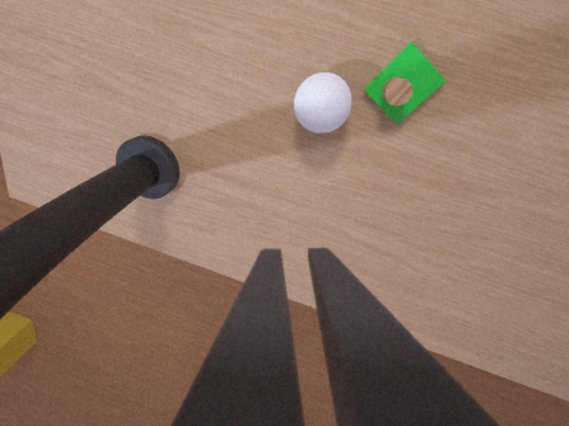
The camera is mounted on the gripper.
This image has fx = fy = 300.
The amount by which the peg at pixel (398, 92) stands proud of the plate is 0.9 inches.
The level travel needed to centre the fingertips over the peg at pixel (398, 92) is 2.9 inches.
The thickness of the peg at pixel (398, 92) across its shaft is 1.0 inches.
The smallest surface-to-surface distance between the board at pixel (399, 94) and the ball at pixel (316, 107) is 0.8 inches.
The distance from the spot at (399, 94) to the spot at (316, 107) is 3.4 inches.
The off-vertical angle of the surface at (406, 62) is 90 degrees.
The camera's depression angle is 61 degrees.
